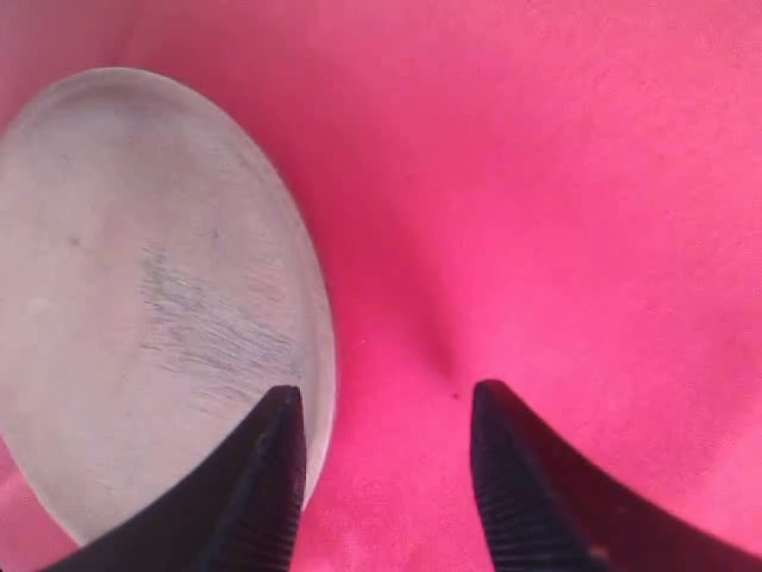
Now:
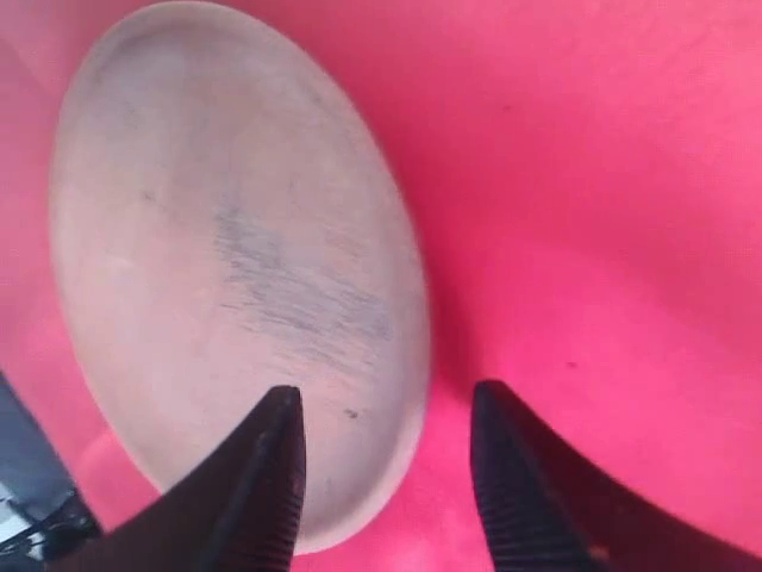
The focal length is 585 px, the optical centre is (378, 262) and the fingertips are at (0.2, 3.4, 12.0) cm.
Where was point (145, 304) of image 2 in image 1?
[66, 345]
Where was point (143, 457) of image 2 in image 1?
[50, 498]
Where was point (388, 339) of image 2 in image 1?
[301, 376]
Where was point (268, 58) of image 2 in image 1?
[202, 125]
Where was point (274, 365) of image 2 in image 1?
[191, 403]
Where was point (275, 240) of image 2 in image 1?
[198, 285]
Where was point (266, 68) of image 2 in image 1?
[199, 133]
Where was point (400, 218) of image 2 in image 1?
[314, 269]
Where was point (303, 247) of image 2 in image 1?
[224, 292]
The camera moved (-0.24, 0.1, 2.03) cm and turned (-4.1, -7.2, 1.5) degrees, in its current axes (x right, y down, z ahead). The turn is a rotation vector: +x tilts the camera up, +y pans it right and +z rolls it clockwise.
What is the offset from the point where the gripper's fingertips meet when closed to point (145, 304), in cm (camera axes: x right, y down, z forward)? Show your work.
In image 1: (66, 345)
Lens distortion: small, but the point shifts too little to triangulate reliably
Depth: about 19.3 cm
Right of the camera = (x - centre x) * depth / focal length = (145 - 378) * 19.3 / 585 = -7.7 cm
Down from the camera = (y - centre y) * depth / focal length = (304 - 262) * 19.3 / 585 = 1.4 cm
From the fingertips = (right, down, depth) - fingertips = (-7.7, 1.4, 19.3) - (0.2, 3.4, 12.0) = (-7.9, -2.0, 7.3) cm
Would the fingertips close on that exact spot? no
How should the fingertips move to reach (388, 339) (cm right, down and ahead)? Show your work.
In image 1: (301, 376)
Lens distortion: small
Without the rotation = (301, 376) rotated by (4.1, 7.2, -1.5) degrees = (378, 333)
Disparity in x = 378 - 388 = -10 px
Pixels from centre = 378 - 378 = 0 px
Depth = (focal length * move right - pixels from centre * move ahead) / disparity = (585 * (-0.24) - 0 * 2.03) / (-10) = (-140.4 - 0) / (-10) = -140.4 / (-10) = 14.0 cm
Right of the camera = (x - centre x) * depth / focal length = (388 - 378) * 14.0 / 585 = 0.2 cm
Down from the camera = (y - centre y) * depth / focal length = (339 - 262) * 14.0 / 585 = 1.8 cm
From the fingertips = (right, down, depth) - fingertips = (0.2, 1.8, 14.0) - (0.2, 3.4, 12.0) = (0.0, -1.6, 2.0) cm
Would the fingertips close on that exact spot? no
